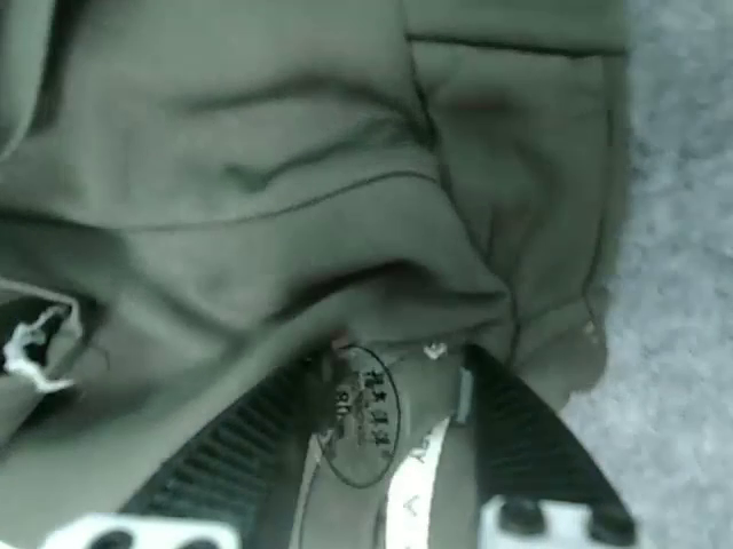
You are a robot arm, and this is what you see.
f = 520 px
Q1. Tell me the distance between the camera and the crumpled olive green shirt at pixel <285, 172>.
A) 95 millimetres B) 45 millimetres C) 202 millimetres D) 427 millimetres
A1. A) 95 millimetres

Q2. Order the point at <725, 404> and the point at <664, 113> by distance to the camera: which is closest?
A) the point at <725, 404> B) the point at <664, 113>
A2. B) the point at <664, 113>

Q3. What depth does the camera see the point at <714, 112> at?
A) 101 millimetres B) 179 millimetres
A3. A) 101 millimetres

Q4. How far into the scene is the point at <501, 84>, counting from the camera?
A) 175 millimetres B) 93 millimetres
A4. B) 93 millimetres

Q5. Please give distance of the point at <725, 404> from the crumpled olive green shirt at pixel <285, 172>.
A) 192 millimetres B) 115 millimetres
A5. B) 115 millimetres

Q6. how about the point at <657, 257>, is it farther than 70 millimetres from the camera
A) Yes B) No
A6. A) Yes

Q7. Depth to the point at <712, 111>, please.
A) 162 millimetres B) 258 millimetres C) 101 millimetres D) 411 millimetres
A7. C) 101 millimetres

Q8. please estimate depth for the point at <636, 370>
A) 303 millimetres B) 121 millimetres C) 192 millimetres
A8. B) 121 millimetres

